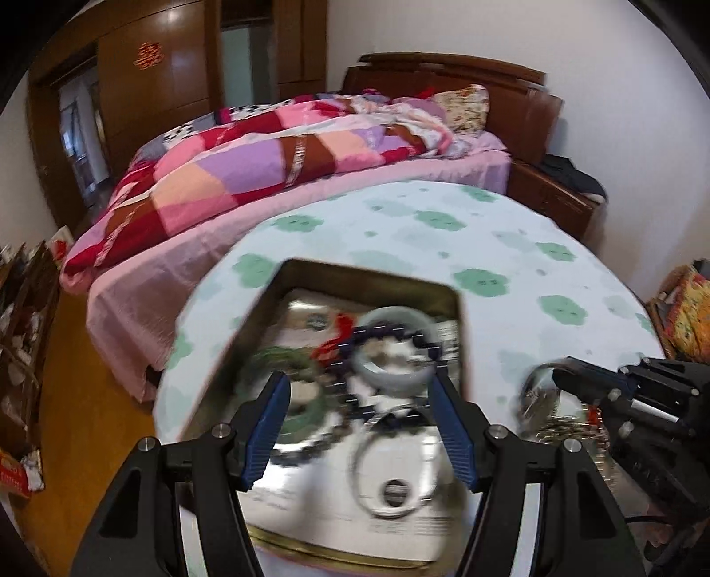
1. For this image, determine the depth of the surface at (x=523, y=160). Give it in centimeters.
117.0
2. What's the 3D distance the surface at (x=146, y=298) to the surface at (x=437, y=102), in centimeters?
177.5
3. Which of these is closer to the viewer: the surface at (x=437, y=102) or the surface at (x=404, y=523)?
surface at (x=404, y=523)
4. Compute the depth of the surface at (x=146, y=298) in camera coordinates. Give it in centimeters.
56.6
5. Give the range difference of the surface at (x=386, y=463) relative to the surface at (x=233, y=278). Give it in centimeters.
-10.6
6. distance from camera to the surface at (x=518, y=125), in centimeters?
109.4
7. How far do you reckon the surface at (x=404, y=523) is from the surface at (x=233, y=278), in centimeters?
25.8
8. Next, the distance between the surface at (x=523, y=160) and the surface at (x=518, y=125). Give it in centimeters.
21.8
